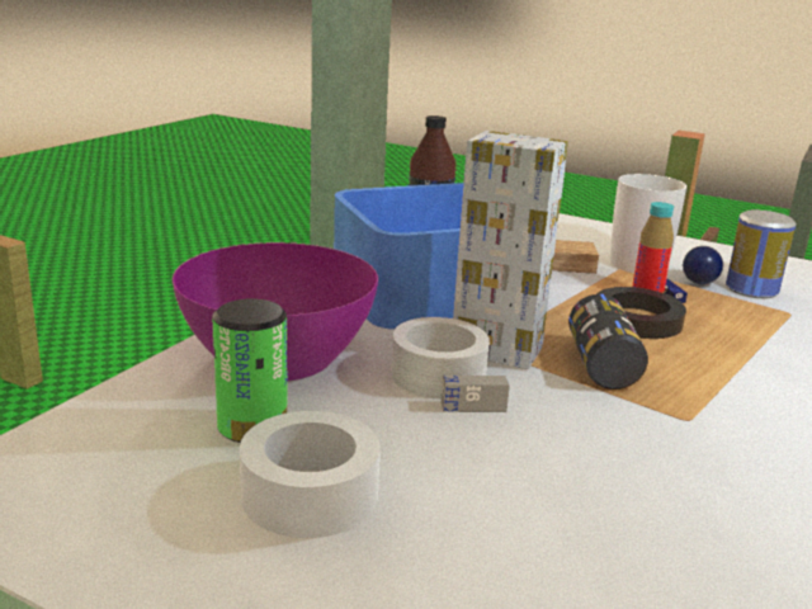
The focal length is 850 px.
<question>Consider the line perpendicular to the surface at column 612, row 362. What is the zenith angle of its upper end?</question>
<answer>90°</answer>
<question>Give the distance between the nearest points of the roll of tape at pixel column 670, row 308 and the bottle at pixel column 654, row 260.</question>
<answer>0.7 centimeters</answer>
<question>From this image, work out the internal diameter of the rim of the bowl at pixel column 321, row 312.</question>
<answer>21.6 centimeters</answer>
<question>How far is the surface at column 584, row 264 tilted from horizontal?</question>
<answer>90°</answer>
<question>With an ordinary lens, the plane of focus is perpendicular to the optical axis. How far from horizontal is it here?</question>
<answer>67°</answer>
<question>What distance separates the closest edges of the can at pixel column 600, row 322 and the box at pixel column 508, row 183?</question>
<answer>3.0 centimeters</answer>
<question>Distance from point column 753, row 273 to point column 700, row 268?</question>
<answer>6.9 centimeters</answer>
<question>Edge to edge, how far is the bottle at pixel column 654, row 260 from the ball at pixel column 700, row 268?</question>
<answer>6.7 centimeters</answer>
